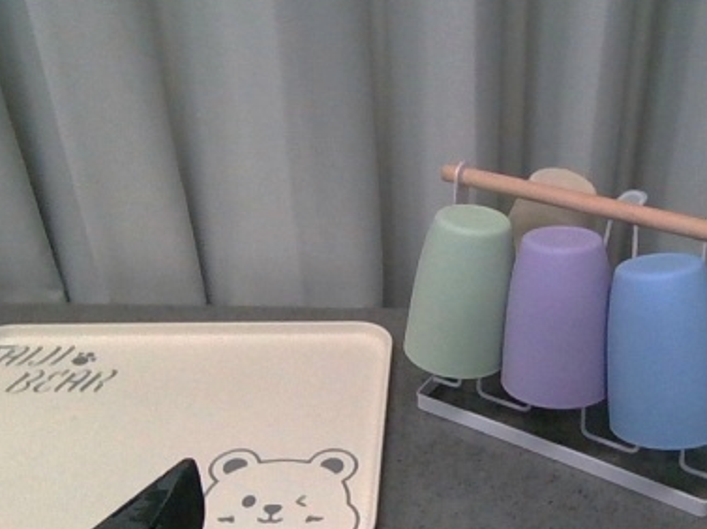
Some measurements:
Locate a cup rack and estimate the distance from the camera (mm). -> [617, 209], 482 millimetres
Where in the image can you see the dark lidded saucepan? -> can't see any dark lidded saucepan
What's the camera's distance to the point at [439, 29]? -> 614 millimetres
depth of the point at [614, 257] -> 496 millimetres
